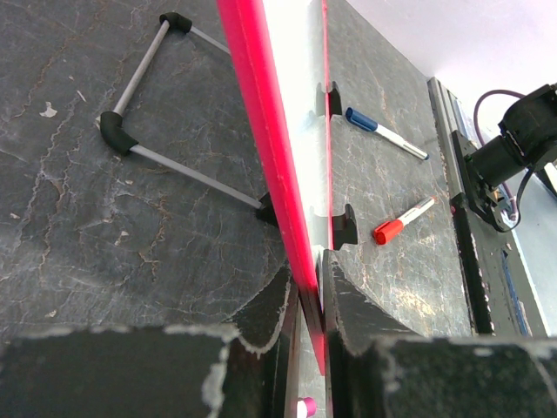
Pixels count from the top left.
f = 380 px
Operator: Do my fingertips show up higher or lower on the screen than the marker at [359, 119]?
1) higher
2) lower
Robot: 2)
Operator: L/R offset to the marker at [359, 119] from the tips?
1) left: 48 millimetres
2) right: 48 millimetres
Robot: 2)
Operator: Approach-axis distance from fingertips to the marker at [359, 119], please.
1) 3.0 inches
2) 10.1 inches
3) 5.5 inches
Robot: 2)
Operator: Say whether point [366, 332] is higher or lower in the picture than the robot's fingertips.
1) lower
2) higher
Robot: 1)
